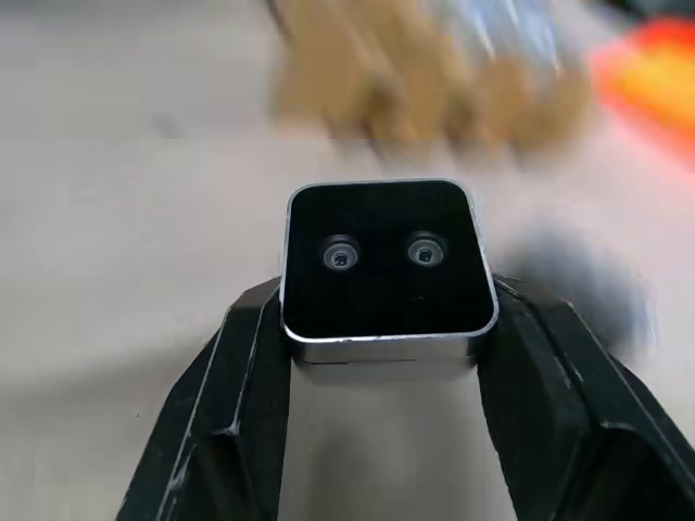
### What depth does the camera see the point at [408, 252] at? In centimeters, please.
8.8 centimeters

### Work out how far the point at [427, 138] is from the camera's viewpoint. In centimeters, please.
19.5 centimeters

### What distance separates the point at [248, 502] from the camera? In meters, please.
0.063 meters

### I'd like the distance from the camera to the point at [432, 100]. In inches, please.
7.3 inches

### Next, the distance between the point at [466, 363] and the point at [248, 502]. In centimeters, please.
4.5 centimeters

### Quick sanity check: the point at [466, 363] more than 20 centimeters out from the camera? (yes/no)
no

